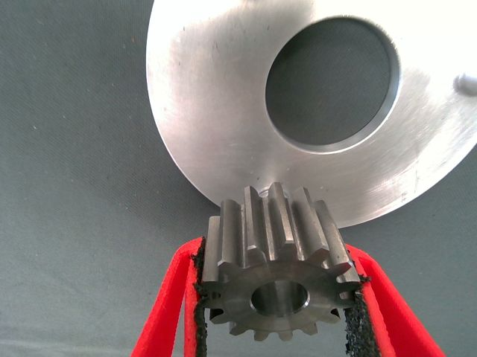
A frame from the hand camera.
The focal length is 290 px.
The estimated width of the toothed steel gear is thirty-seven millimetres.
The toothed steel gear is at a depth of seventy-three millimetres.
